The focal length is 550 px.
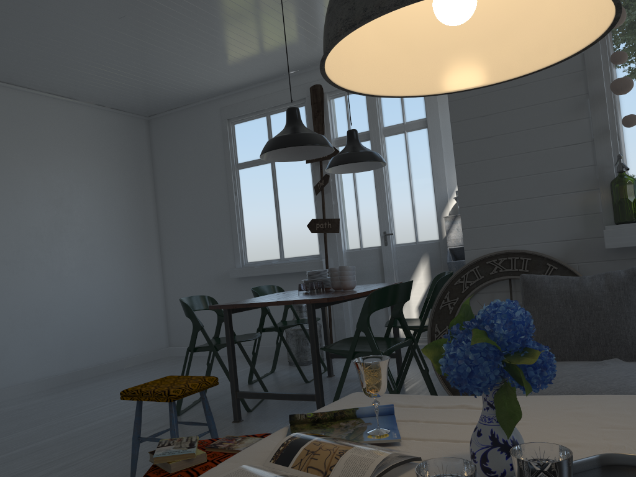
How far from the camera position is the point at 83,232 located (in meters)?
7.28

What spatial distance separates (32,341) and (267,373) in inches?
112

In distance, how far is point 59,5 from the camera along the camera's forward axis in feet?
16.0

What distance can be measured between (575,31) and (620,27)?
2.62 metres

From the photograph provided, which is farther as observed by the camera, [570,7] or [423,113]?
[423,113]

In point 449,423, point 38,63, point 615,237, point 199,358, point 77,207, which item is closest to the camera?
point 449,423

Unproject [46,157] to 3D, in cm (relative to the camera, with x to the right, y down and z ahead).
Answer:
(-341, -114, 692)

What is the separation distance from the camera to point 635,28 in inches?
131

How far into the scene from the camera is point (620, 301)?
2.79 metres

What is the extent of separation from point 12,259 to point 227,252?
8.71ft

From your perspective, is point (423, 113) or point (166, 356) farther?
point (166, 356)

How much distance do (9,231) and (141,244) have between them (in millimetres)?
1974

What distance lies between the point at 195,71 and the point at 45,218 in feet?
8.54

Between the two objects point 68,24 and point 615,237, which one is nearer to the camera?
point 615,237

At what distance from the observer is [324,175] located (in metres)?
6.75

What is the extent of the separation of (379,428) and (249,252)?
6.36 meters

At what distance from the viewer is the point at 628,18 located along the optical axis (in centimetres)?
334

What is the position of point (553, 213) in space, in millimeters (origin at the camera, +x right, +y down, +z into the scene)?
(1499, -220, 3511)

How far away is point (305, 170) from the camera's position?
23.6 ft

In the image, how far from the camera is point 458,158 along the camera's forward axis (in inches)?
150

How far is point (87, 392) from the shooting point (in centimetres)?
612

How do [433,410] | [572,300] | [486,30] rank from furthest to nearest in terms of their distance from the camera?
[572,300] → [433,410] → [486,30]

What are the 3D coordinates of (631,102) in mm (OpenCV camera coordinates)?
(1901, -884, 3342)
